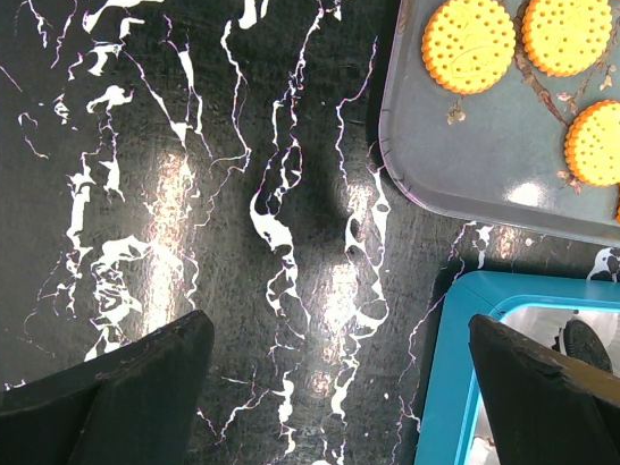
Which direction should the gripper move sideways to give the tray at pixel [487, 167] a wide berth?
Answer: Left
Does the gripper overshoot the tray at pixel [487, 167] with its fingertips when it advances 74 mm in its pointing direction? Reply YES or NO.
Answer: NO
